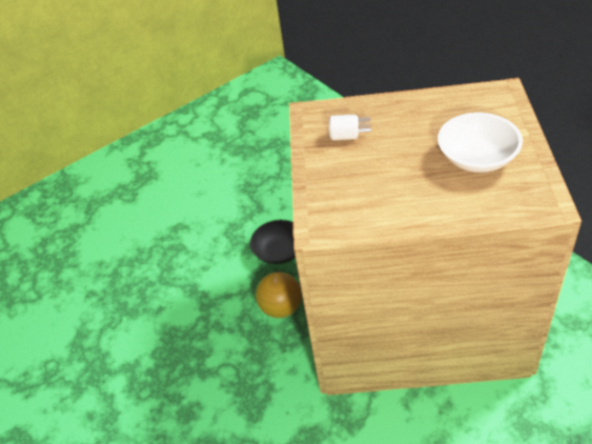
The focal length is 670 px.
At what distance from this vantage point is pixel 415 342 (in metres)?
0.860

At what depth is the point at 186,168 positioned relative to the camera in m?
1.320

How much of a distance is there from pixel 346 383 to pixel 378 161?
32.7 cm

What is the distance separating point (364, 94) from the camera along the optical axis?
105.58 inches

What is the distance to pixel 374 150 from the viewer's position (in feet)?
2.670

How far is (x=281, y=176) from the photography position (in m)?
1.275

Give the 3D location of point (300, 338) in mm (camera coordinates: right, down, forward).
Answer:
(6, 178, 1025)

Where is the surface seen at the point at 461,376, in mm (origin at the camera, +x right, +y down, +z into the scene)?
(230, 215, 927)

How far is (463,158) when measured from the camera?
782mm

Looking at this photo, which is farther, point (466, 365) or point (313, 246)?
point (466, 365)

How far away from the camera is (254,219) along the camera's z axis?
47.48 inches

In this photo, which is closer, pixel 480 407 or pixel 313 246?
pixel 313 246

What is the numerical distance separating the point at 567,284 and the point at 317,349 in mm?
433

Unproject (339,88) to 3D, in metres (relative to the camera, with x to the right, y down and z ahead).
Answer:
(0.176, -0.544, 2.724)

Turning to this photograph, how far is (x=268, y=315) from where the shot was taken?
3.379 ft

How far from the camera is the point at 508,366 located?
912 millimetres

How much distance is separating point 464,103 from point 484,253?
0.225 meters

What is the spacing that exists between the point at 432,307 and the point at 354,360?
0.475ft

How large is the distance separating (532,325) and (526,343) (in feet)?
0.137

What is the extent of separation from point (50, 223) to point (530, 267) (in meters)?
0.887
